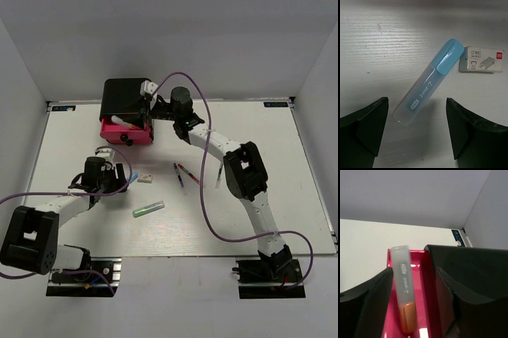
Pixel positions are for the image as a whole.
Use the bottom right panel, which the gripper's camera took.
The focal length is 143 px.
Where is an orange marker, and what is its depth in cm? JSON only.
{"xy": [403, 289], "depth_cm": 16.9}
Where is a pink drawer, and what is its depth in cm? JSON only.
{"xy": [425, 286], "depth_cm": 24.3}
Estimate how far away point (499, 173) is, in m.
0.47
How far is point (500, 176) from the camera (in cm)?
46.1
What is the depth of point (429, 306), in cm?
21.6
